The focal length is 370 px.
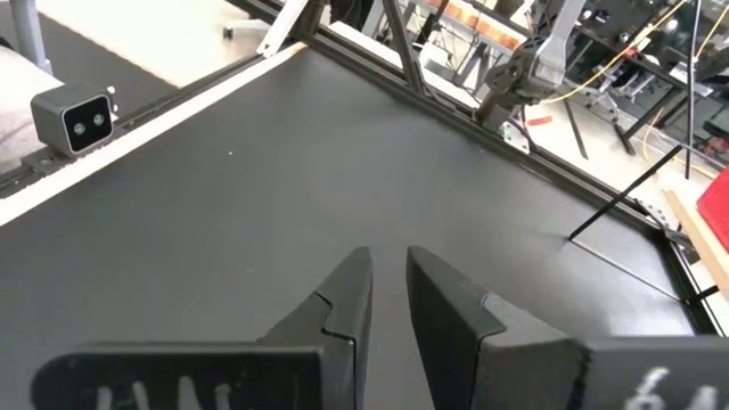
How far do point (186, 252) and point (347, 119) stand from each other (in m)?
0.306

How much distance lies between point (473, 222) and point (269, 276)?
27.4 centimetres

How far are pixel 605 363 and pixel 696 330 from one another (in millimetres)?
646

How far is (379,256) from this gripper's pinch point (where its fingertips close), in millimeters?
262

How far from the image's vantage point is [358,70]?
0.649 m

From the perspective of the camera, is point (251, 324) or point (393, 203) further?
point (393, 203)

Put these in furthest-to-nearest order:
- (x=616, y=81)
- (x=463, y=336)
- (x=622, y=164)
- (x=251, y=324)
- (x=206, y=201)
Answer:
1. (x=616, y=81)
2. (x=622, y=164)
3. (x=206, y=201)
4. (x=251, y=324)
5. (x=463, y=336)

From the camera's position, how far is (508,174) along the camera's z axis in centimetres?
59.8

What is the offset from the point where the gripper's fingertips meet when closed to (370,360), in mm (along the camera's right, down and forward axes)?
(-4, 104, 180)

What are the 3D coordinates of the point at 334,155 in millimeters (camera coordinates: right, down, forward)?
(-34, -59, 455)

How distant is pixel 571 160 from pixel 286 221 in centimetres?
60.0

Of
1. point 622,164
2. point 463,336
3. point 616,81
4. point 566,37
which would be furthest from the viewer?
point 616,81

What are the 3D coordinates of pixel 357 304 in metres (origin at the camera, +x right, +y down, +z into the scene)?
(-0.001, 0.019, 0.070)

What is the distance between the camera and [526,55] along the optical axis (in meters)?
0.551

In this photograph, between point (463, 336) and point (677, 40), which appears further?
point (677, 40)

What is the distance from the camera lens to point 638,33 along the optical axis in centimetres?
335.6

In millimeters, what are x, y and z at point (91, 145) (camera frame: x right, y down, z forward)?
(-230, -50, 314)

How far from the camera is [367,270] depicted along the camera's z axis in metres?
0.087

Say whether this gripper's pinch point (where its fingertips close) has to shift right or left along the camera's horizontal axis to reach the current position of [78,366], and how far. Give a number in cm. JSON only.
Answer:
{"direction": "left", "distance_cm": 3.6}

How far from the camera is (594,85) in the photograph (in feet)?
13.136

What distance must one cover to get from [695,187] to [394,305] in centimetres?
38.7

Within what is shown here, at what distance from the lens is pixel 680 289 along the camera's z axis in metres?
0.552

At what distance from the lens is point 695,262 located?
0.582 metres

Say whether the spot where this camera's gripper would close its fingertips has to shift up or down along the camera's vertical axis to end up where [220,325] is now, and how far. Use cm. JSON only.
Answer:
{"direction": "down", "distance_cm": 6.8}

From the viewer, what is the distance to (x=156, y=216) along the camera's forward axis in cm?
30.2

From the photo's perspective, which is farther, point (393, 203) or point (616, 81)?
point (616, 81)

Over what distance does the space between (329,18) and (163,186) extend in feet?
1.733
